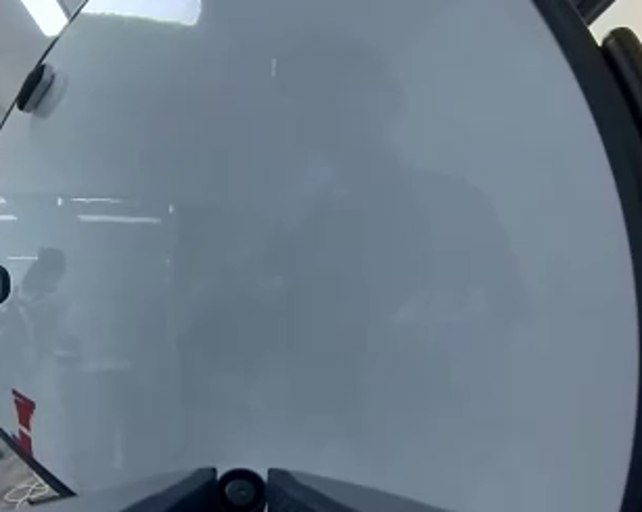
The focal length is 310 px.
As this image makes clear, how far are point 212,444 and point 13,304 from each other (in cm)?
49.2

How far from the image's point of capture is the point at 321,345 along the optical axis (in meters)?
0.16

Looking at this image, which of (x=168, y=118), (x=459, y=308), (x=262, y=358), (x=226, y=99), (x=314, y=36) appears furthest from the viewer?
(x=168, y=118)

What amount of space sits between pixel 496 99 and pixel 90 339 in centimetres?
35.8

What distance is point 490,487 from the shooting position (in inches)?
4.49

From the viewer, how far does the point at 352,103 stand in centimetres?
17.8

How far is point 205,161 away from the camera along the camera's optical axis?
0.22m

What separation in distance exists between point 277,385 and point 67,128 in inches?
18.83

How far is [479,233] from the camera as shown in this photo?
141 mm

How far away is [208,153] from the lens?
0.22 meters

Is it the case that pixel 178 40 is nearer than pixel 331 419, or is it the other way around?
pixel 331 419

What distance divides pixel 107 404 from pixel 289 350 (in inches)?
7.86

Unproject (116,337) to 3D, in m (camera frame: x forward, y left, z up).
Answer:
(0.227, 0.177, -0.068)

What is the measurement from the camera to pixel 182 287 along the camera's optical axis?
205mm

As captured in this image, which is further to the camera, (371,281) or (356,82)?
(356,82)

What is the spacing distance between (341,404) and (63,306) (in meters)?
0.33

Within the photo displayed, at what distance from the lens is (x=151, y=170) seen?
9.61 inches

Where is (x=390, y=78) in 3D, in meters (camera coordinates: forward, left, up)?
(0.172, -0.041, 0.098)

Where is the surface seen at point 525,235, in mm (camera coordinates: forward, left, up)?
(134, -89, 11)

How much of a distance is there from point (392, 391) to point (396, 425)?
16mm

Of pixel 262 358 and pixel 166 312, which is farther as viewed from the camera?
pixel 166 312

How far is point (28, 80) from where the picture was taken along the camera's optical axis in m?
0.46

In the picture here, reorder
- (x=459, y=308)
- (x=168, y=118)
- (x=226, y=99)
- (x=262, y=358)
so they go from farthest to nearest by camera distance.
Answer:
(x=168, y=118) > (x=226, y=99) > (x=262, y=358) > (x=459, y=308)
